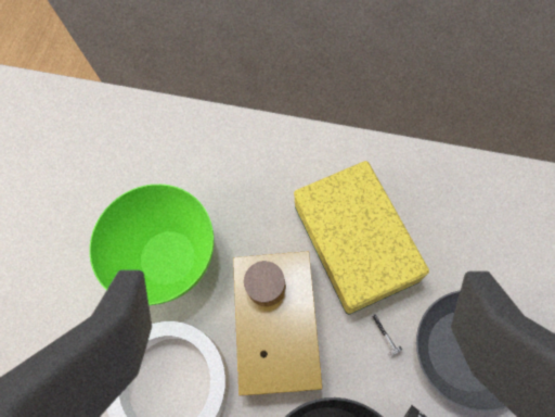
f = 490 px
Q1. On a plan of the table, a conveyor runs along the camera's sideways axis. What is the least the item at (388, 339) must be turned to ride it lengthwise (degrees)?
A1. 61

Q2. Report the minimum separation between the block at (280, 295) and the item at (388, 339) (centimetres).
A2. 4.9

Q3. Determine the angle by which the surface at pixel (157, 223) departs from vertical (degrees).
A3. 40

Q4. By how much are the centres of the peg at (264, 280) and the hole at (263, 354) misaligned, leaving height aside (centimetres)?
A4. 5.4

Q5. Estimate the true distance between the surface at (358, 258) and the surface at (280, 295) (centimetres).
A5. 7.4

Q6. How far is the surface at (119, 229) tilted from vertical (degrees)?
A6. 28

